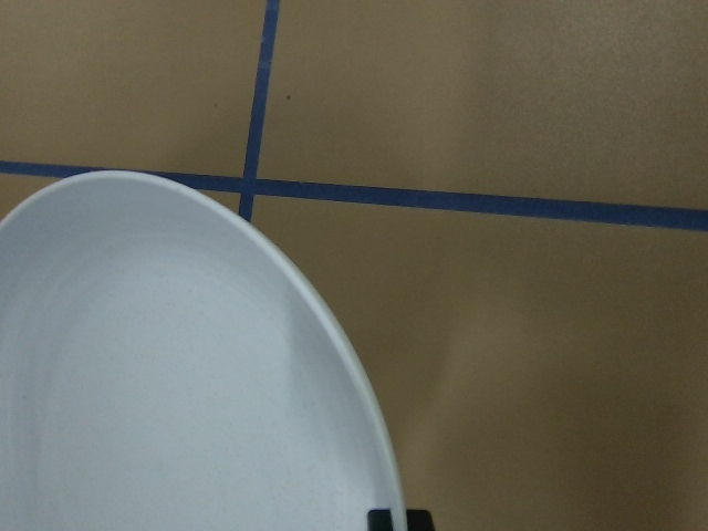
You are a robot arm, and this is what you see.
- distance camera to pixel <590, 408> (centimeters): 26
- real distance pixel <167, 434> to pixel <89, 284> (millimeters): 65
